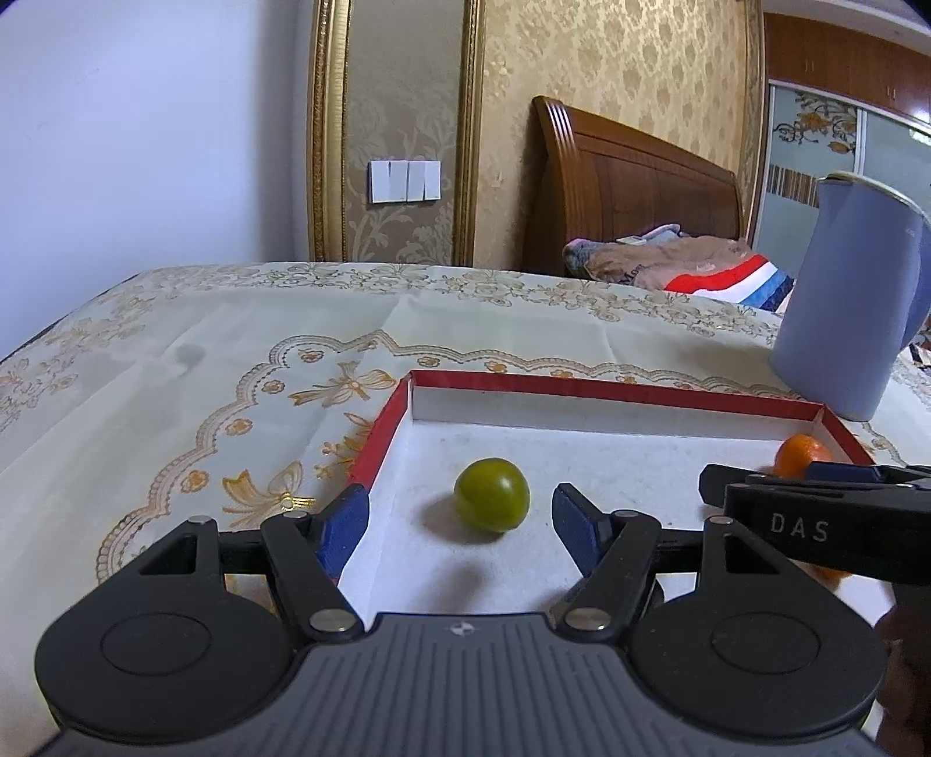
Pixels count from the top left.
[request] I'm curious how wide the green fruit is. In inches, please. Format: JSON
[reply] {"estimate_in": 1.3}
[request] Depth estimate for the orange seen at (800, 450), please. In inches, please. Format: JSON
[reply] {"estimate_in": 8.2}
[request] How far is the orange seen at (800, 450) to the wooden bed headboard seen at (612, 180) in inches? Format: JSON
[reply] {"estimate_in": 49.1}
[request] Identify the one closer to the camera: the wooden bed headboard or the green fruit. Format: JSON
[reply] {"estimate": "green fruit"}
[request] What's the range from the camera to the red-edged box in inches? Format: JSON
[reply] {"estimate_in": 10.2}
